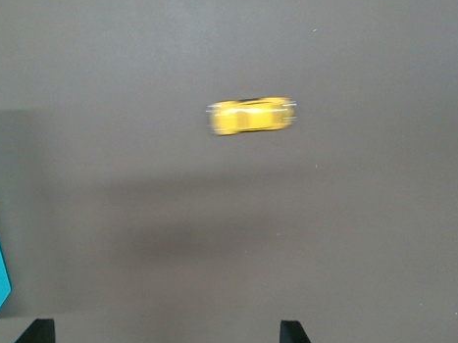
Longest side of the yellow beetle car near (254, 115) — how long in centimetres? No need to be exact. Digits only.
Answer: 12
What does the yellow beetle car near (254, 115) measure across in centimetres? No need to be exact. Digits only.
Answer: 4
